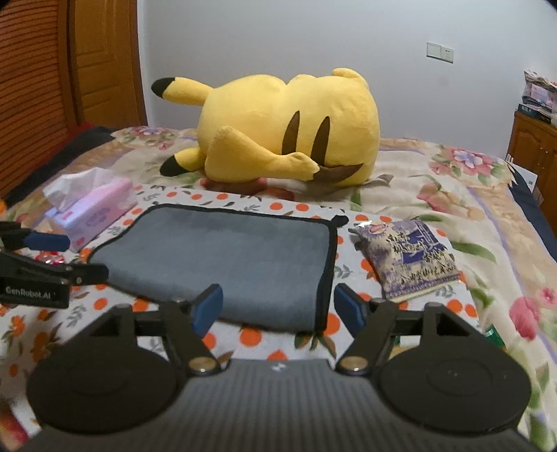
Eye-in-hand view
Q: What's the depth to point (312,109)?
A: Close to 0.434 metres.
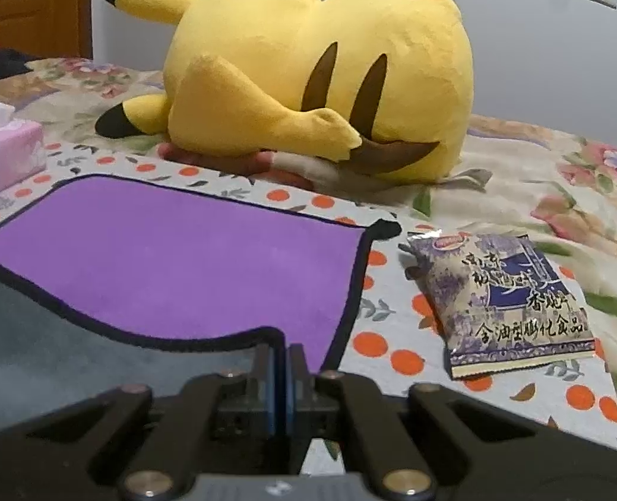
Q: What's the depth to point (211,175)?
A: Close to 0.432 metres.
